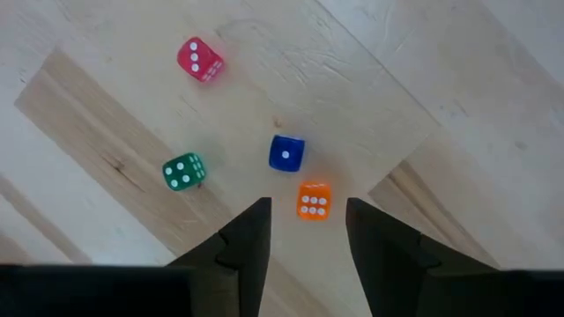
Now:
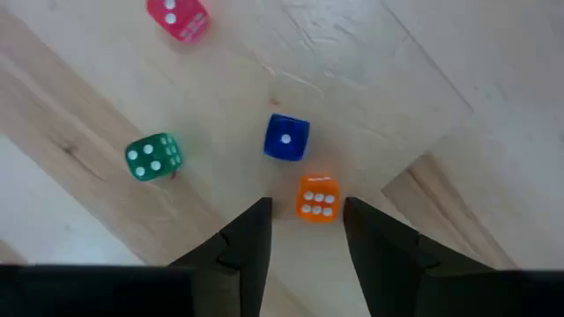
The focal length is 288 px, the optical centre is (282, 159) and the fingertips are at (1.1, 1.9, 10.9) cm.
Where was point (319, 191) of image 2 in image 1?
[314, 195]
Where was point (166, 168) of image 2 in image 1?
[194, 180]
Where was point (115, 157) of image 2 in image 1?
[155, 172]
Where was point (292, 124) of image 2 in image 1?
[290, 143]
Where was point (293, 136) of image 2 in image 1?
[291, 153]
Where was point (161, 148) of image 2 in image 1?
[190, 164]
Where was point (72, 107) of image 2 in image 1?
[122, 136]
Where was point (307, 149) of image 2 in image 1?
[303, 162]
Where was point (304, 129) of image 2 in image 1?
[300, 147]
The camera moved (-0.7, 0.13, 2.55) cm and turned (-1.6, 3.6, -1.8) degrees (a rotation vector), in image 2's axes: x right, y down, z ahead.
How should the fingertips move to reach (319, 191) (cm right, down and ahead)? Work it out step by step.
Match in image 1: (314, 195)
Lens distortion: small
With the camera's turn undone = (314, 195) rotated by (1.6, -3.6, 1.8) degrees = (295, 187)
Disparity in x = 295 - 319 = -24 px
Pixels from centre = 295 - 282 = 13 px
Depth = (focal length × move right - pixels from centre × move ahead) / disparity = (288 × (-0.7) - 13 × 2.55) / (-24) = (-201.6 - 33.15) / (-24) = -234.75 / (-24) = 9.8 cm
Right of the camera = (x - centre x) × depth / focal length = (319 - 282) × 9.8 / 288 = 1.3 cm
Down from the camera = (y - centre y) × depth / focal length = (191 - 159) × 9.8 / 288 = 1.1 cm
Offset = (right, down, depth) - fingertips = (1.3, 1.1, 9.8) - (1.1, 1.9, 10.9) = (0.2, -0.8, -1.1) cm
Between the fingers? maybe
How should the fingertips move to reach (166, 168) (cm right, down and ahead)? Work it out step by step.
Match in image 1: (194, 180)
Lens distortion: small
With the camera's turn undone = (194, 180) rotated by (1.6, -3.6, 1.8) degrees = (173, 169)
Disparity in x = 173 - 166 = 7 px, too small to triangulate
Depth ≈ 9.7 cm
Right of the camera = (x - centre x) × depth / focal length = (166 - 282) × 9.7 / 288 = -3.9 cm
Down from the camera = (y - centre y) × depth / focal length = (168 - 159) × 9.7 / 288 = 0.3 cm
Offset = (right, down, depth) - fingertips = (-3.9, 0.3, 9.7) - (1.1, 1.9, 10.9) = (-5.0, -1.6, -1.2) cm
Between the fingers? no
